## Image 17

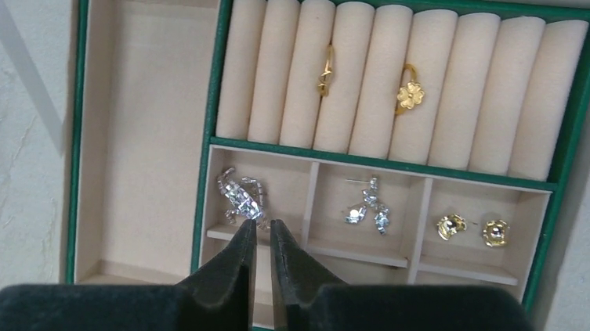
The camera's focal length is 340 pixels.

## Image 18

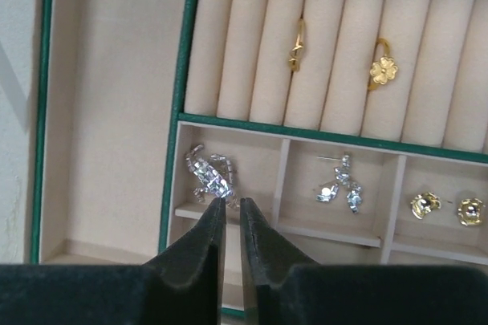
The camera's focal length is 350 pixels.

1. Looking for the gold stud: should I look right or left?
Right
